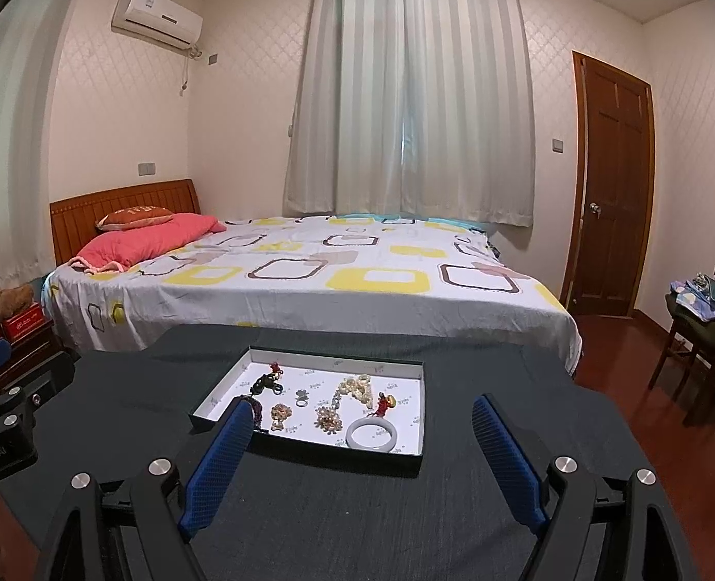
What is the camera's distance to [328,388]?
497 millimetres

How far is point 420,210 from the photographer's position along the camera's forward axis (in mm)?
1946

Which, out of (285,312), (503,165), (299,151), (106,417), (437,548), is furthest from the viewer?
(299,151)

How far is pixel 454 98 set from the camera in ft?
5.455

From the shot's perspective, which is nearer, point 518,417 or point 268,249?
point 518,417

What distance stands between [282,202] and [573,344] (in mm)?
1997

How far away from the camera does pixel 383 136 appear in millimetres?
1814

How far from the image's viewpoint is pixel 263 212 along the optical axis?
2.197 meters

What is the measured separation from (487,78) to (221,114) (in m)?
1.883

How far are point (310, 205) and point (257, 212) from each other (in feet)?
1.429

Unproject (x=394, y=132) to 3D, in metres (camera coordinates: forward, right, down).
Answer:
(1.780, 0.223, -0.981)

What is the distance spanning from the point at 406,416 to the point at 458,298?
343mm

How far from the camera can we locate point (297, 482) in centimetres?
32.0

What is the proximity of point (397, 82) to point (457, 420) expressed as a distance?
6.390 ft

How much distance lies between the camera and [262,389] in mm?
488

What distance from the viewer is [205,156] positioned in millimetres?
2103

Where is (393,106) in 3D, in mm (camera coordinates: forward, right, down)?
(1723, 217, -1151)

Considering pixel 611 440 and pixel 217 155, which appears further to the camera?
pixel 217 155

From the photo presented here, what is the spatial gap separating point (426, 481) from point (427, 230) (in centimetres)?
149.4

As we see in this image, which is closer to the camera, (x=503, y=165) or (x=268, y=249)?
(x=268, y=249)

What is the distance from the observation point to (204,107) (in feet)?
6.433

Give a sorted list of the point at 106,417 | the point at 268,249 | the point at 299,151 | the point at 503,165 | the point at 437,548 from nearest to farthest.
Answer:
1. the point at 437,548
2. the point at 106,417
3. the point at 268,249
4. the point at 503,165
5. the point at 299,151

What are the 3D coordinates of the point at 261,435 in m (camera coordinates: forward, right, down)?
(0.354, -0.122, 0.180)
